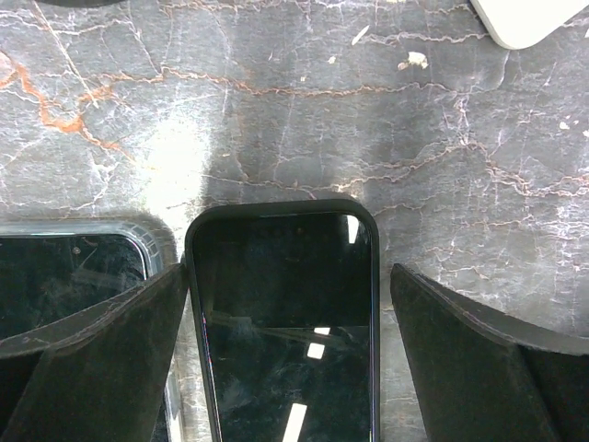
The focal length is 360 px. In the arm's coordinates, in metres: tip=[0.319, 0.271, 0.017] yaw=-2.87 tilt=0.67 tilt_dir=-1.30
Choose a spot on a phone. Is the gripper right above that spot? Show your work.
Phone: at (282, 273)
Going straight down, the gripper lands at: (288, 272)
Gap right in the picture: about -0.002 m
Gap up in the picture: about 0.001 m
Picture right, in the arm's axes = (cos(yaw), sin(yaw)) = (cos(-2.87), sin(-2.87)) = (-0.963, -0.268)
Picture up, in the arm's axes = (-sin(yaw), cos(yaw)) = (0.268, -0.963)
Move = gap right * picture right + gap up * picture up = -0.002 * (-0.963, -0.268) + 0.001 * (0.268, -0.963) = (0.002, 0.000) m
Goal = tip + move = (0.319, 0.271) + (0.002, 0.000) = (0.321, 0.271) m
Length of the move = sqrt(0.002^2 + 0.000^2) = 0.002 m
Lined up (within 0.02 m)? 0.002 < 0.02, so yes
